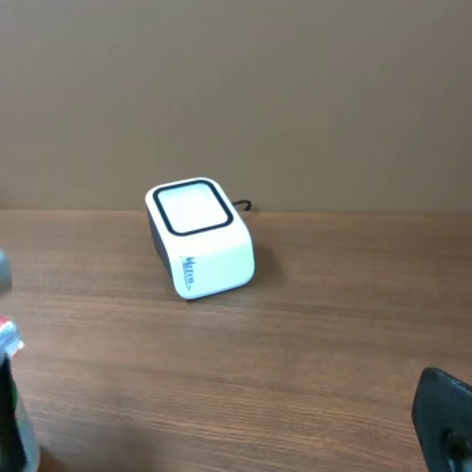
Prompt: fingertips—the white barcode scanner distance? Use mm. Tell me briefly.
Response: That's about 348 mm.

